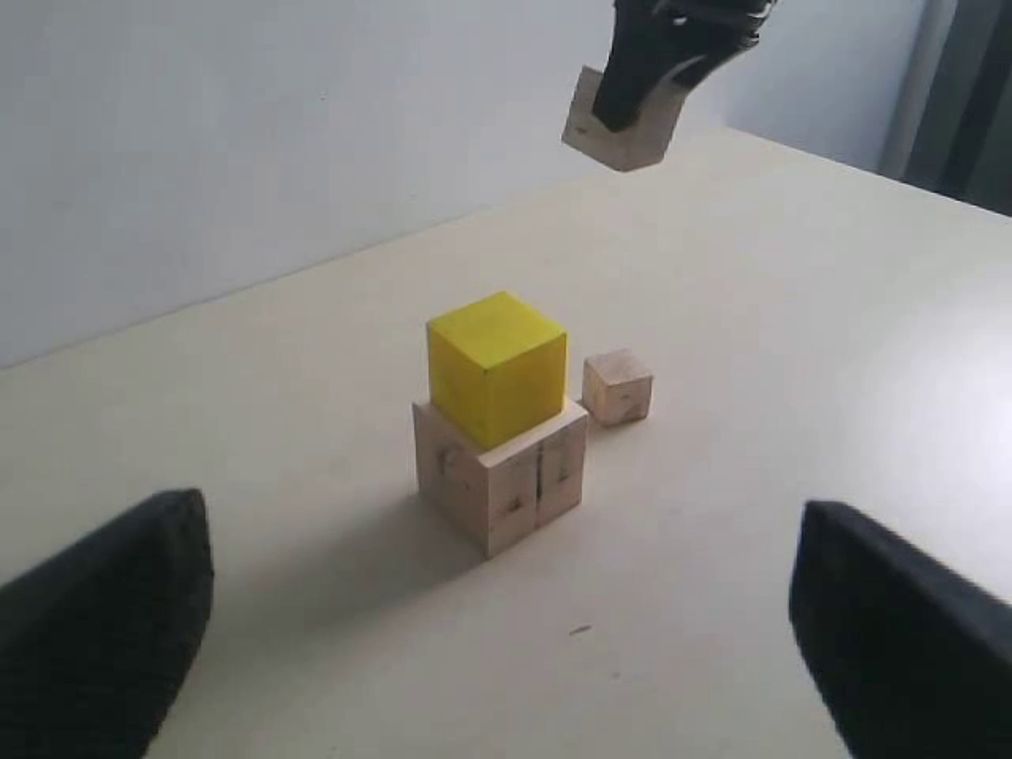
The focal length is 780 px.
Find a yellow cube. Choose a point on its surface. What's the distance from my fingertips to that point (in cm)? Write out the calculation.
Where the fingertips would meet: pixel (513, 552), depth ≈ 12.0 cm
Yellow cube: pixel (497, 354), depth ≈ 42.8 cm
Forward = object depth - fingertip depth = 42.8 - 12.0 = 30.8 cm
Right of the fingertips ≈ -0.4 cm
Down from the fingertips ≈ -2.6 cm
Distance = sqrt(forward^2 + right^2 + down^2) = sqrt(30.8^2 + (-0.4)^2 + (-2.6)^2) = 30.9 cm
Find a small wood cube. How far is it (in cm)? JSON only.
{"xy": [500, 494], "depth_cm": 45.8}
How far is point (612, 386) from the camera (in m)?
0.568
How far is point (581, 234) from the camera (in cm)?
84.9
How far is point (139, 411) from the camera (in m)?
0.602
